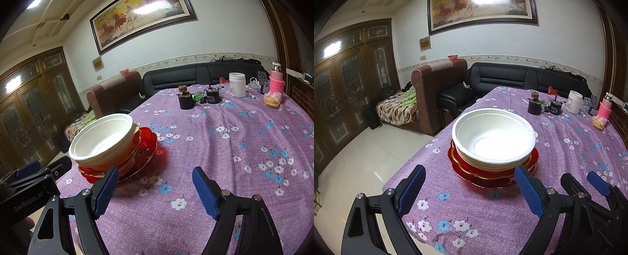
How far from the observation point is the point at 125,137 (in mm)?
193

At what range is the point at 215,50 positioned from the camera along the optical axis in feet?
3.97

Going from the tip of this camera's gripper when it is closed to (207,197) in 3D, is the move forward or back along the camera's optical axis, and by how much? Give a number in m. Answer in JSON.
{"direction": "back", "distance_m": 0.053}

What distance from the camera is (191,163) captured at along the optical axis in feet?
0.80

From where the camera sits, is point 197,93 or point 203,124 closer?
point 203,124

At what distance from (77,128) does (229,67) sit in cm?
261.4

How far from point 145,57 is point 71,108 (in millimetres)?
2361

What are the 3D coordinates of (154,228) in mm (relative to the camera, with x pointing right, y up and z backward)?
(-1, -144, -146)

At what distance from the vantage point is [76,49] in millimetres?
1908

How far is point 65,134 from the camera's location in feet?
7.08

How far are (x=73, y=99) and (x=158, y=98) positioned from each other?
3.07 m

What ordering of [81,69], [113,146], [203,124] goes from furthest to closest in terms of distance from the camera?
[81,69], [203,124], [113,146]

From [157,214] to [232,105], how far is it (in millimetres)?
435

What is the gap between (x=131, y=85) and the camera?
5.488 feet

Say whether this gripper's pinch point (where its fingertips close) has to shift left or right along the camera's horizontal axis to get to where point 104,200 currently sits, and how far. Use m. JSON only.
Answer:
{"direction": "left", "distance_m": 0.039}

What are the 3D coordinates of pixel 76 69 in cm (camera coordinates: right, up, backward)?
(-204.7, 172.2, -230.8)

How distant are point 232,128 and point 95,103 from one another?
1.38 m

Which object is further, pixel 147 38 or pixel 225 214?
pixel 147 38

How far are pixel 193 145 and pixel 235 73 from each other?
461 mm

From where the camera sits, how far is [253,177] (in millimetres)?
161

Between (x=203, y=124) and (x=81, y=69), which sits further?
(x=81, y=69)

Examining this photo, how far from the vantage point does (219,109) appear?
38.9 centimetres

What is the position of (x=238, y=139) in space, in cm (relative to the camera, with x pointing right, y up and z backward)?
(21.2, -1.1, -25.2)

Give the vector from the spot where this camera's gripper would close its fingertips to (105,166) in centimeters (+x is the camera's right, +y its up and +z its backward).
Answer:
(-8.3, -1.4, -5.4)

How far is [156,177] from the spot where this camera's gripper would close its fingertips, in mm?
117

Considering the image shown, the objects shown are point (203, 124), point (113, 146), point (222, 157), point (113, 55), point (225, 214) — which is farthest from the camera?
point (113, 55)

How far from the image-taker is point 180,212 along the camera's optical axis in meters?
0.16
